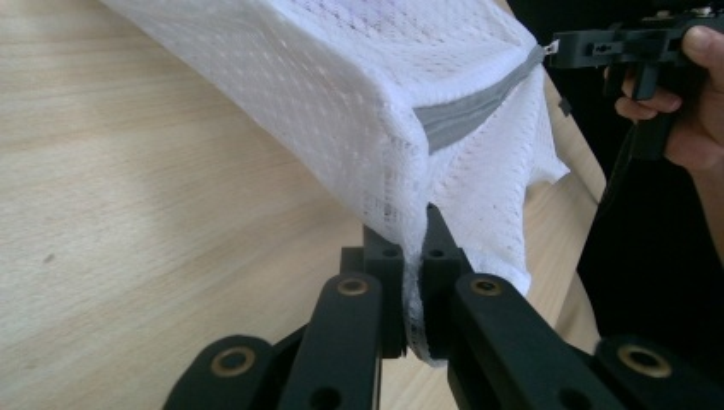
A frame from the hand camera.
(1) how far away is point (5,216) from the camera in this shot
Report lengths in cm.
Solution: I'd estimate 9.1 cm.
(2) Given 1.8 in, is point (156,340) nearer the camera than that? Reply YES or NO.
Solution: NO
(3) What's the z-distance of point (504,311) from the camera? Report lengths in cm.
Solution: It's 6.3 cm away.
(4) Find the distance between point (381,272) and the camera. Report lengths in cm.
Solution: Its depth is about 8.0 cm.
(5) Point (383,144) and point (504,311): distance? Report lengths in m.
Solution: Just about 0.048 m.
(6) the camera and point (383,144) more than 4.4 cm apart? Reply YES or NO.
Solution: YES
